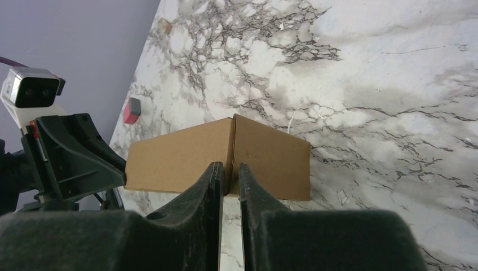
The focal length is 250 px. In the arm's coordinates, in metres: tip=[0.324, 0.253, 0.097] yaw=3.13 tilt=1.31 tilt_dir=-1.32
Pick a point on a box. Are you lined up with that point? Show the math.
Box: at (169, 158)
Spot straight below the gripper: (280, 177)
Gap right in the picture ≈ -0.076 m
Gap up in the picture ≈ 0.020 m
Picture right, in the arm's axes = (cos(yaw), sin(yaw)) = (cos(3.13), sin(3.13)) = (-1.000, 0.012)
Picture up, in the arm's axes = (-sin(yaw), cos(yaw)) = (-0.012, -1.000)
Move = gap right × picture right + gap up × picture up = -0.076 × (-1.000, 0.012) + 0.020 × (-0.012, -1.000) = (0.076, -0.021) m
Target = tip + move = (0.324, 0.253) + (0.076, -0.021) = (0.400, 0.232) m
Distance to move = √(0.076² + (-0.021)²) = 0.079 m
Lined up (within 0.02 m)? 0.079 ≥ 0.02, so no
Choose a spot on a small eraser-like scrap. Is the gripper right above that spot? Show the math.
Small eraser-like scrap: at (132, 112)
Spot straight below the gripper: (280, 177)
Gap right in the picture ≈ -0.398 m
Gap up in the picture ≈ 0.193 m
Picture right, in the arm's axes = (cos(yaw), sin(yaw)) = (cos(3.13), sin(3.13)) = (-1.000, 0.012)
Picture up, in the arm's axes = (-sin(yaw), cos(yaw)) = (-0.012, -1.000)
Move = gap right × picture right + gap up × picture up = -0.398 × (-1.000, 0.012) + 0.193 × (-0.012, -1.000) = (0.396, -0.198) m
Target = tip + move = (0.324, 0.253) + (0.396, -0.198) = (0.720, 0.055) m
Distance to move = √(0.396² + (-0.198)²) = 0.443 m
Lined up (within 0.02 m)? 0.443 ≥ 0.02, so no
